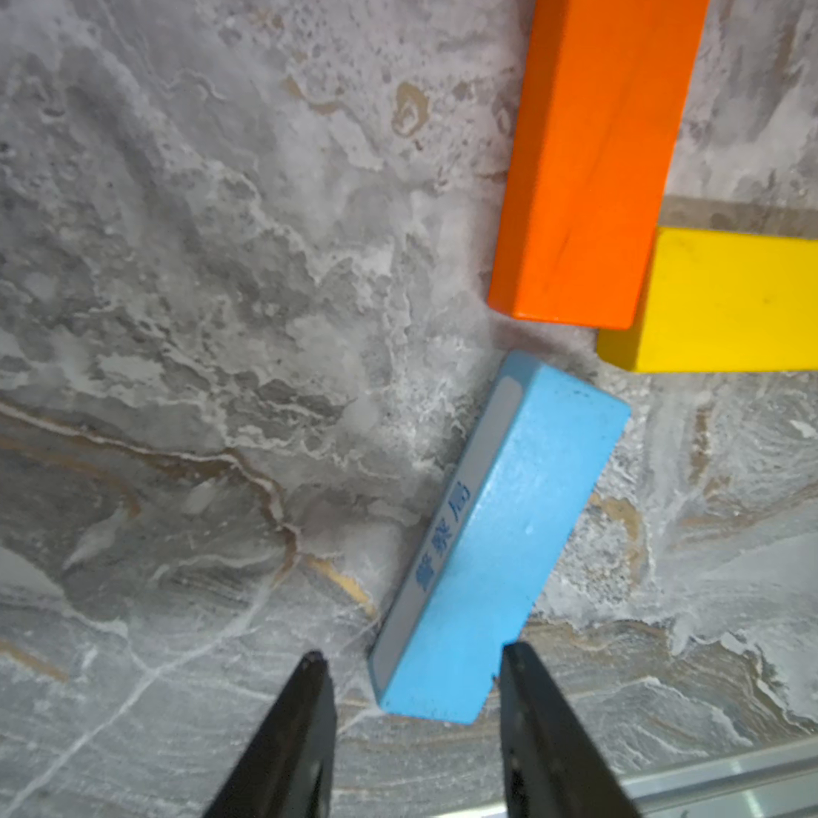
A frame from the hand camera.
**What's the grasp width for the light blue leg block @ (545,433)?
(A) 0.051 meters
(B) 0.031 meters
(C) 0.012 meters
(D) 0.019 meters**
B

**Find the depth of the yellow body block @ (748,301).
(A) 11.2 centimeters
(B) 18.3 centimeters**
A

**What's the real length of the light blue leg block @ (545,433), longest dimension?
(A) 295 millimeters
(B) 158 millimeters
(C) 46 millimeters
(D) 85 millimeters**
D

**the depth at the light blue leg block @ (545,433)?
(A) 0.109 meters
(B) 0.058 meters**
A

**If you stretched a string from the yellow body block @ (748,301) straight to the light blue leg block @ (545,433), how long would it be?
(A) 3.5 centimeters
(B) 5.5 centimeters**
B

